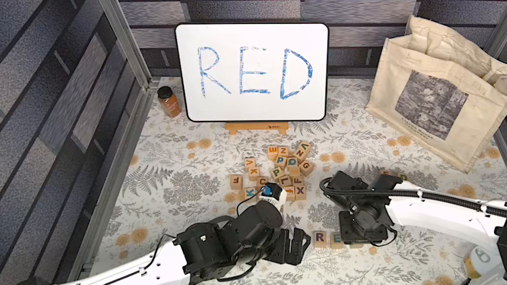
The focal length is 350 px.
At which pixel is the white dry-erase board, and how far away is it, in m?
(233, 71), 0.984 m
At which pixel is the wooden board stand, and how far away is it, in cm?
(282, 127), 105.8 cm
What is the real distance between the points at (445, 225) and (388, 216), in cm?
9.8
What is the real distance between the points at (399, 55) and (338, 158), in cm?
34.5
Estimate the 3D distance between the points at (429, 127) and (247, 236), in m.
0.642
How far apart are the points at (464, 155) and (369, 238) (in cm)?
43.1
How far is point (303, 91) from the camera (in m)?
1.009
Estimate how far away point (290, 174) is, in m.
0.967
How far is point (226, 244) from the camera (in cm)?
58.4
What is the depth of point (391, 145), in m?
1.065
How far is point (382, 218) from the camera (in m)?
0.603
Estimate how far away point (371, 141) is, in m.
1.074
